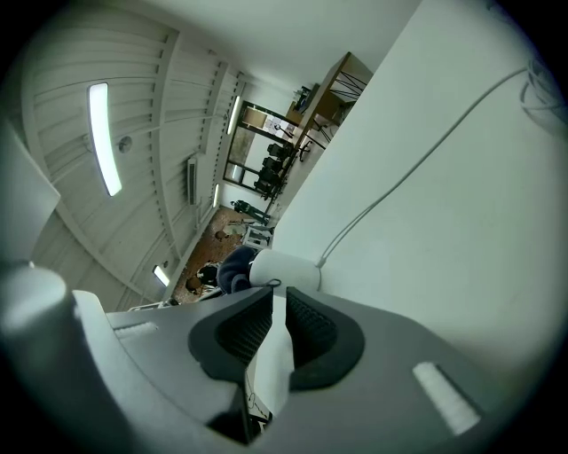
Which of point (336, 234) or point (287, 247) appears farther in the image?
point (287, 247)

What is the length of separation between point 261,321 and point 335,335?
5.0 cm

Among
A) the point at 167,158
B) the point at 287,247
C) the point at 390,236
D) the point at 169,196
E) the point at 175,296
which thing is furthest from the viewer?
the point at 175,296

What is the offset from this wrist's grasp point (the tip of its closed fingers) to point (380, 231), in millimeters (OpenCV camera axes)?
(114, -43, 21)

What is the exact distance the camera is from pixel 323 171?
1.104 ft

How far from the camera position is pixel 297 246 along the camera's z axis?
326mm

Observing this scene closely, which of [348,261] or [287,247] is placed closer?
[348,261]

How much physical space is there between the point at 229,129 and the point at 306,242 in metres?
4.546

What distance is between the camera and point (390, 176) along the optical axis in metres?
0.130

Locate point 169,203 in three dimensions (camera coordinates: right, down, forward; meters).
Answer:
(-2.784, -0.489, 2.756)

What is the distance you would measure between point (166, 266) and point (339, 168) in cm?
412.7

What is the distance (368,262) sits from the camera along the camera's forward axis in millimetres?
128

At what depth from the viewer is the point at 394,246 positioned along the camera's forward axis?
0.106 meters

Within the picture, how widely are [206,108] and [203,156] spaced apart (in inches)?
49.12

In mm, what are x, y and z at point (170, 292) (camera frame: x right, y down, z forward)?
(-3455, 2157, 3193)

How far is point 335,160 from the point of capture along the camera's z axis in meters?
0.288

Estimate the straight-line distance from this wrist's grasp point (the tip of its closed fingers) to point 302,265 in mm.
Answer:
98

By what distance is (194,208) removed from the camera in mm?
3986

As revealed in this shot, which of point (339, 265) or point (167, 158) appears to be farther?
point (167, 158)

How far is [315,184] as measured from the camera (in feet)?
1.173

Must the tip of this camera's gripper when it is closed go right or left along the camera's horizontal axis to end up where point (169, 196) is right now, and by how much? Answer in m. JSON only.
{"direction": "left", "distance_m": 2.700}

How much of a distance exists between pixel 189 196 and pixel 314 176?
157.86 inches

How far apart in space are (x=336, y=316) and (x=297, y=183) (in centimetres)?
342.9

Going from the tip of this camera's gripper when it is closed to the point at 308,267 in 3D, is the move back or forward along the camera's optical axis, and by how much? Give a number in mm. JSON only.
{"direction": "forward", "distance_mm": 91}

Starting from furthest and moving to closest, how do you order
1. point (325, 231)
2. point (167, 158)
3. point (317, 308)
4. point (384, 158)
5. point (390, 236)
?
point (167, 158) > point (325, 231) > point (384, 158) > point (390, 236) > point (317, 308)

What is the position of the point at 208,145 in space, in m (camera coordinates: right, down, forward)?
(-2.046, -2.151, 3.153)

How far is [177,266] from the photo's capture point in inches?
147.29
